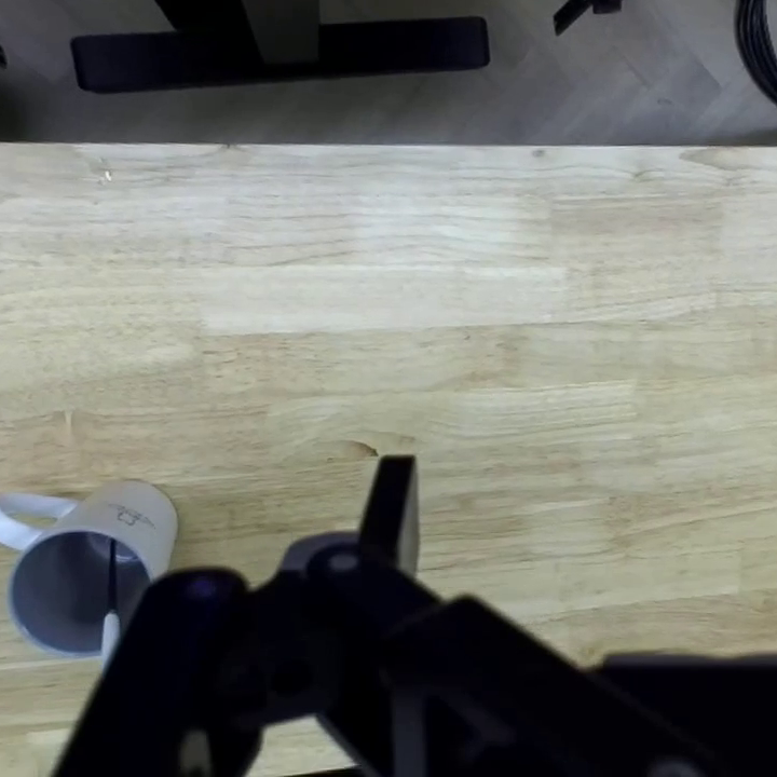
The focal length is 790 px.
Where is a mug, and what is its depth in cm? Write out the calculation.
Pixel: (124, 514)
Opposite edges: (75, 501), (91, 655)
Apparent span = √((91 - 75)² + (655 - 501)²) = 155 px
Actual span ≈ 9.8 cm
Depth = focal length × actual span / apparent span = 790 × 9.8 / 155 = 49.9 cm
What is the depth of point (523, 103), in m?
1.327
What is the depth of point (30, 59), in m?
1.180
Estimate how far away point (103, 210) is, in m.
0.561
